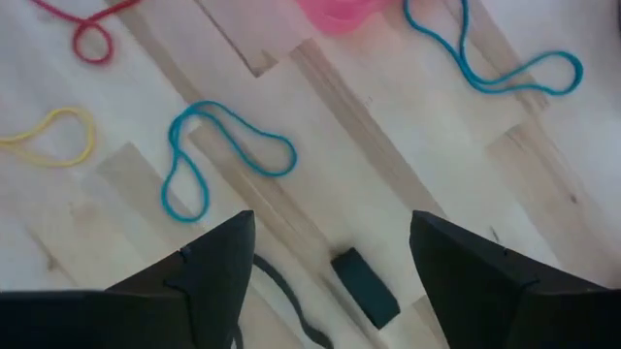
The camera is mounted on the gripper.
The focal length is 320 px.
(1) Say whether the pink bin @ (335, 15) is less than 26 cm from the pincer tips. Return JSON.
Solution: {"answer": true}
